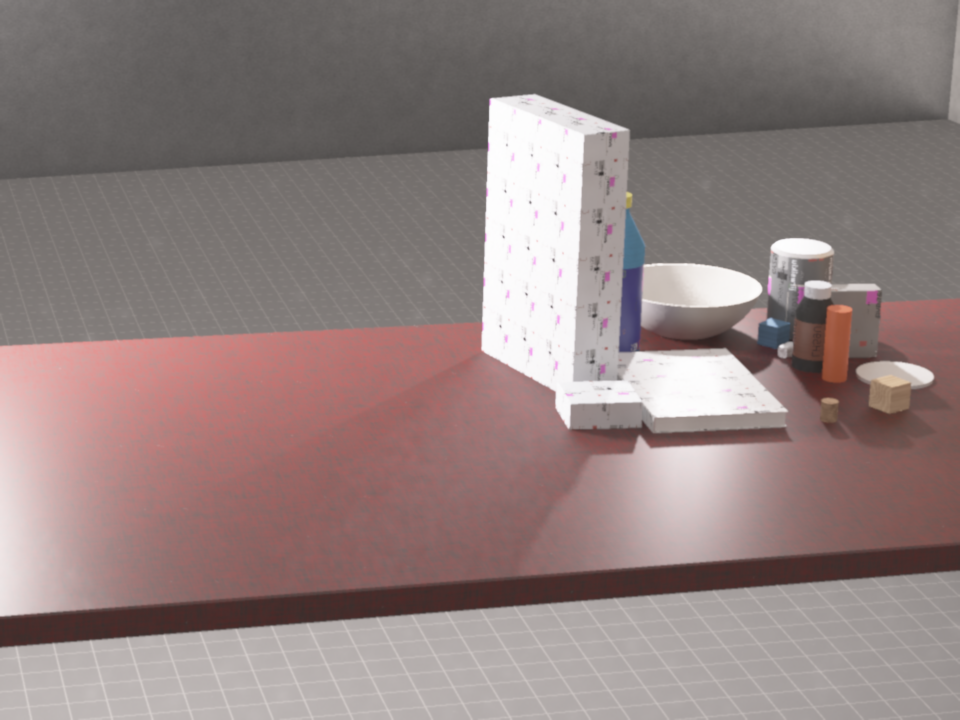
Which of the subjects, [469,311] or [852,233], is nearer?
[469,311]

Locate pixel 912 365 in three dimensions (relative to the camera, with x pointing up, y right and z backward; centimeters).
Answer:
(-0.6, 50.0, -287.8)

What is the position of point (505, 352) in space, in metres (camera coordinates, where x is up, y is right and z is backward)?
(0.009, 0.029, -2.845)

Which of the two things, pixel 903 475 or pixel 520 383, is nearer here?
pixel 903 475

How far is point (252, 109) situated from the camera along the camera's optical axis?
6.324 meters

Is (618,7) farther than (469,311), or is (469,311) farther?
(618,7)

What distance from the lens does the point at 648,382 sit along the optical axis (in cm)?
274.6

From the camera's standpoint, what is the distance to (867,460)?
258.4cm

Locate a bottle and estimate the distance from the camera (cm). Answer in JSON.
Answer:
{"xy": [811, 327], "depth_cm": 283.7}

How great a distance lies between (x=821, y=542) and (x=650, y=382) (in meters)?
0.430

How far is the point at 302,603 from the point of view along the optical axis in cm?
221.7

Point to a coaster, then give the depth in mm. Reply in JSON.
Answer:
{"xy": [896, 370], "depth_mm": 2858}

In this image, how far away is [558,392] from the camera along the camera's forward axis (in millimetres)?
2693

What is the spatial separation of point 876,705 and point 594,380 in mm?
978

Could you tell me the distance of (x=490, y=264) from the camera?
112.10 inches

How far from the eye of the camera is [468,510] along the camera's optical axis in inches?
95.11

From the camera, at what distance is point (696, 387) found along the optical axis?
8.971ft

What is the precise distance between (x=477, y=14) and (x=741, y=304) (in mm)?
3671

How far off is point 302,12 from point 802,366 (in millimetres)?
3646
